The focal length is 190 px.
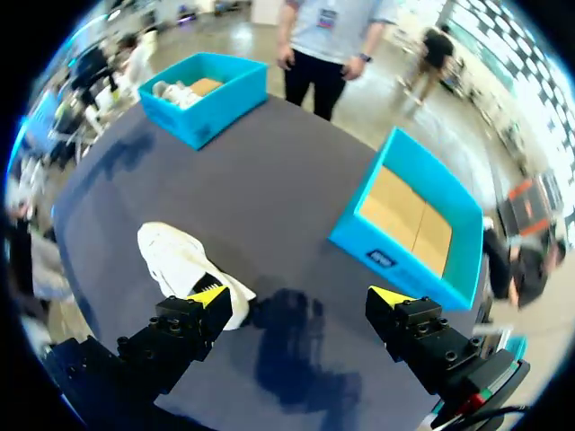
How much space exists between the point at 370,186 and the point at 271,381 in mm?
430

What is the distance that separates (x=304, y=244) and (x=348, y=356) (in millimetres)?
274

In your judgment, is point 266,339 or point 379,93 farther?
point 379,93

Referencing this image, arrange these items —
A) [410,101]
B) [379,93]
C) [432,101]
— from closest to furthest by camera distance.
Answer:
1. [379,93]
2. [410,101]
3. [432,101]

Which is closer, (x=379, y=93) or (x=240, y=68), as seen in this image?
(x=240, y=68)

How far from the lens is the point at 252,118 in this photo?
1.644ft

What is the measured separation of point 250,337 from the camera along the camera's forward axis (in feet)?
1.03

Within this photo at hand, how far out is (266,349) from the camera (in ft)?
1.01

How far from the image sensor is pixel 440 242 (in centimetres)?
45.6

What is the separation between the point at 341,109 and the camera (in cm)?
179.0

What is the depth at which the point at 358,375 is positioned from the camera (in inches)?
12.10

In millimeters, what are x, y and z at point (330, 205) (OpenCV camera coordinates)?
(70, -37, 439)

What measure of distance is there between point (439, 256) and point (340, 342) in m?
0.38

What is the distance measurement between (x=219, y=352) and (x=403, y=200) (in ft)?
1.94

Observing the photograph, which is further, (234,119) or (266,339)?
(234,119)

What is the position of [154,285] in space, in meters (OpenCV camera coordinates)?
(-0.318, 0.143, 0.307)

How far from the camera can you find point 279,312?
0.34 m

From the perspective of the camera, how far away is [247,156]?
0.45 m

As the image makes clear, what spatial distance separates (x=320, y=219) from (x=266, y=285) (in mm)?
184

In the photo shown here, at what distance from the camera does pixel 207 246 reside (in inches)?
14.18

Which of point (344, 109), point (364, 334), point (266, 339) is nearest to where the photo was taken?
point (266, 339)

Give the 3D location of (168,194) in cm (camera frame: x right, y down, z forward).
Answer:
(-32.5, -6.5, 38.2)

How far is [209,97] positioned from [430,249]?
703 mm
